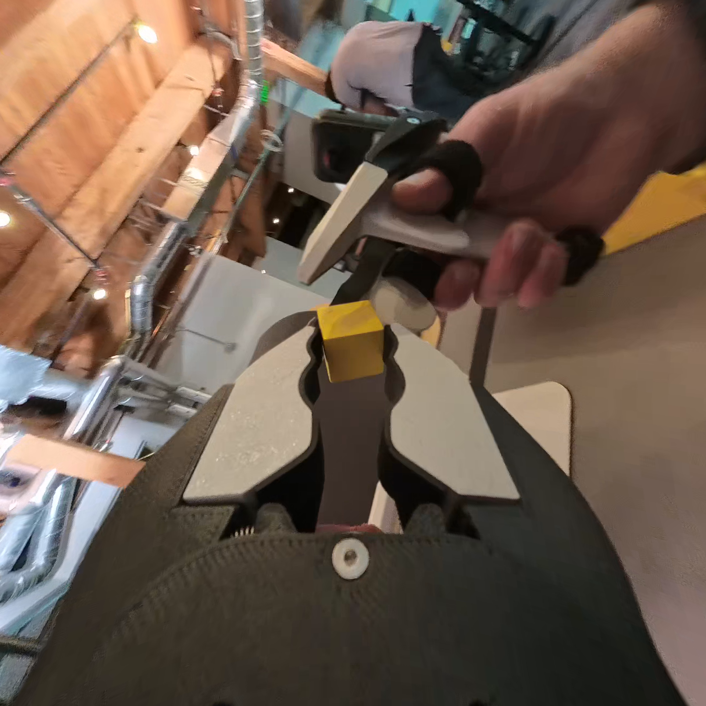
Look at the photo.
What distance is the surface at x=409, y=50 from the camera at? Answer in a sentence.
Answer:
As far as I can tell, the surface at x=409, y=50 is 1.71 m from the camera.
how much deeper in the frame is the surface at x=253, y=1 than the surface at x=528, y=203
Answer in a sentence.
Answer:
Relative to the surface at x=528, y=203, the surface at x=253, y=1 is further back by 2.78 m.
Distance of the yellow cube at x=351, y=341 relative to the surface at x=409, y=50? Answer in a sentence.
Answer:
Measured in 3D, the distance from the surface at x=409, y=50 to the yellow cube at x=351, y=341 is 2.38 m.
In terms of distance to the camera, which is greater: the surface at x=120, y=36 or the yellow cube at x=351, y=341? Answer in a sentence.
Answer:
Comparing the surface at x=120, y=36 with the yellow cube at x=351, y=341, the object at greater depth is the surface at x=120, y=36.
Nearer to camera: the surface at x=34, y=196, or the surface at x=513, y=185? Answer in a sentence.
Answer:
Weighing the surface at x=34, y=196 against the surface at x=513, y=185 for camera distance, the nearer is the surface at x=513, y=185.
From the camera, how far is the surface at x=593, y=2? Answer in a sentence.
Answer:
Measured from the camera, the surface at x=593, y=2 is 2.02 m away.
